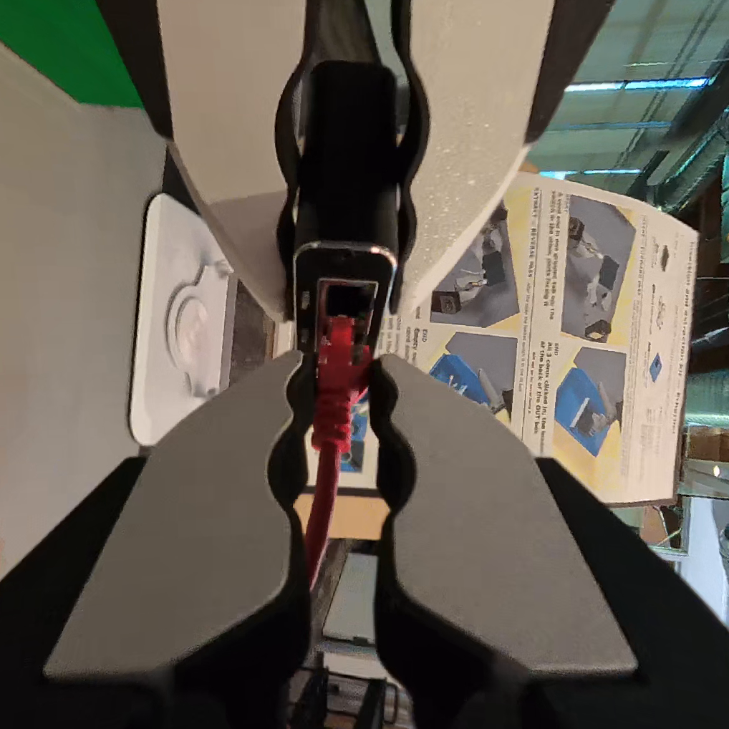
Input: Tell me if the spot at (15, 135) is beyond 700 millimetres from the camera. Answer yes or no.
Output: No.
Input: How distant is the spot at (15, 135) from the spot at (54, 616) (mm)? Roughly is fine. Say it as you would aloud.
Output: Three hundred eighty-four millimetres.
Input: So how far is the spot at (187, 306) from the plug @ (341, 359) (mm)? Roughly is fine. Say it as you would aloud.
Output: Four hundred fifty-eight millimetres.
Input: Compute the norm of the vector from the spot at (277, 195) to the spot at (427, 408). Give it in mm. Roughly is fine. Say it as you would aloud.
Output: Fifty-seven millimetres.
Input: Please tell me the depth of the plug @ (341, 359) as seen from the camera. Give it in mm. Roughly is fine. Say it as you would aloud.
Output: One hundred thirty-three millimetres.
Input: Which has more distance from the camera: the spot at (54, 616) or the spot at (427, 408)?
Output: The spot at (427, 408).
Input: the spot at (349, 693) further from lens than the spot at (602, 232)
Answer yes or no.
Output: Yes.
